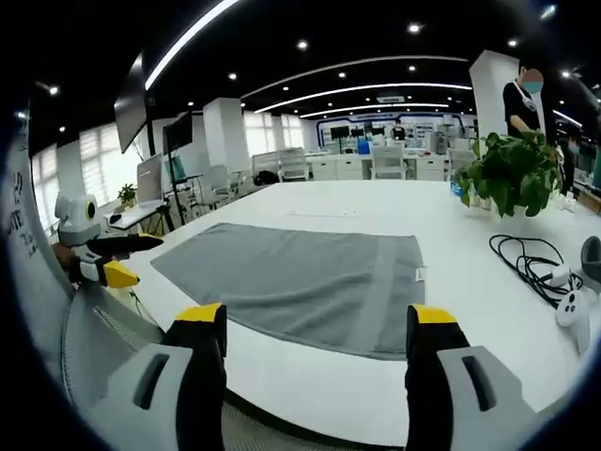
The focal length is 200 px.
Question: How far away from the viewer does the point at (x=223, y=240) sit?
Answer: 0.585 m or so.

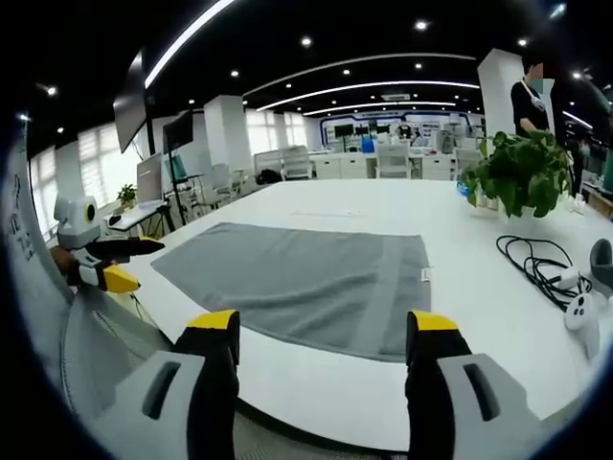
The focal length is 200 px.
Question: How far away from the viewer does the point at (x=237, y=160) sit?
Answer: 4.281 m or so.

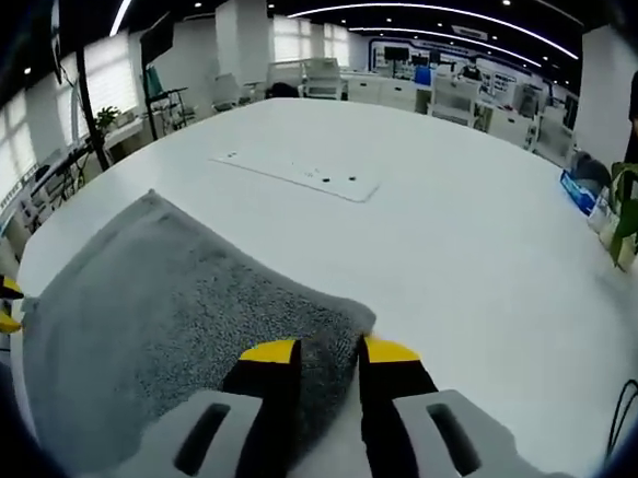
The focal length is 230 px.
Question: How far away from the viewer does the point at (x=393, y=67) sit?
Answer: 4.135 m or so.

